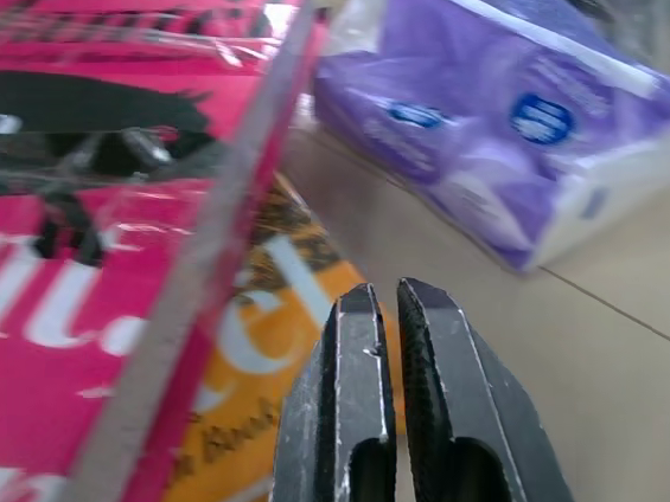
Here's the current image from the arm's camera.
Find out if the surface at x=126, y=150 is farther than 200 millimetres from the camera
A: No B: Yes
A
How much more distant from the viewpoint is the surface at x=504, y=70 than the surface at x=109, y=368?
A: 82 millimetres B: 127 millimetres
A
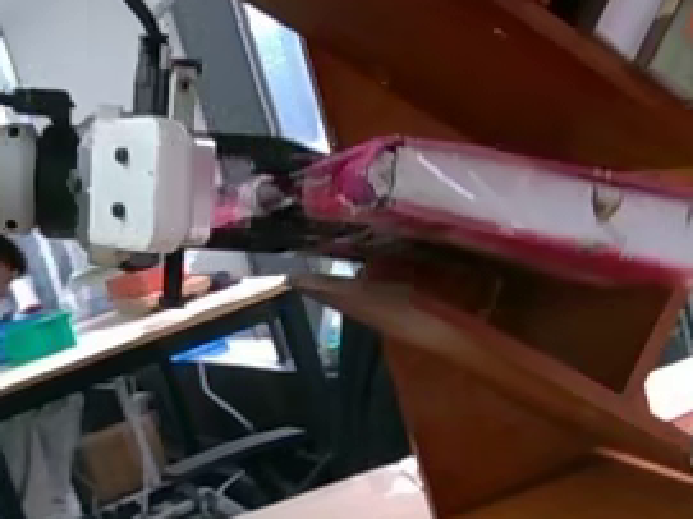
Find out if the surface at x=571, y=515 is farther than 300 millimetres from the camera
A: No B: Yes
B
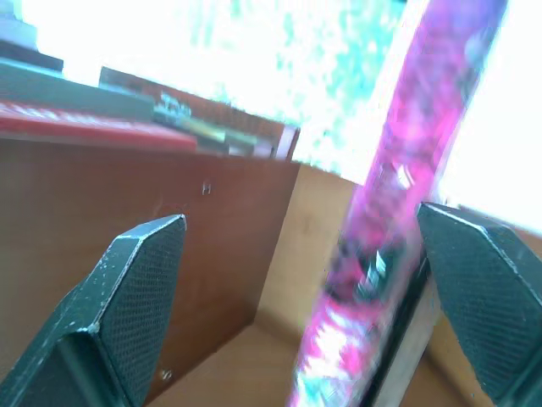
Find out if the surface at x=526, y=348 is farther than 30 millimetres from the camera
A: Yes B: No
A
